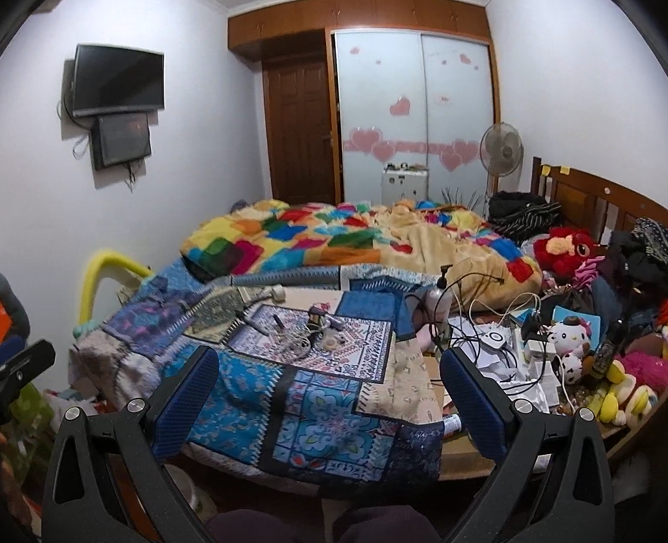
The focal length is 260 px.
Q: depth from camera for the surface at (165, 313)
(in centimetres) Leave out the unit.
A: 56.4
Q: Can you estimate how far the surface at (439, 329) is from the surface at (140, 371) (centimetres)? Leave out the unit.
A: 70.4
Q: How far from the camera would you say the surface at (224, 179) is (centimetres)? Leave out the unit.
A: 215.2
Q: How far would I have to move to get from the surface at (192, 341) to the surface at (224, 179) in a straight line (centimetres)? Leave out the unit.
A: 202.6
Q: what depth is the surface at (113, 237) at
(in centimetres) Leave out the unit.
A: 104.4
Q: Length of the straight line joining the surface at (113, 237) and the surface at (455, 92) (centimetres)? Leave out the unit.
A: 273.4
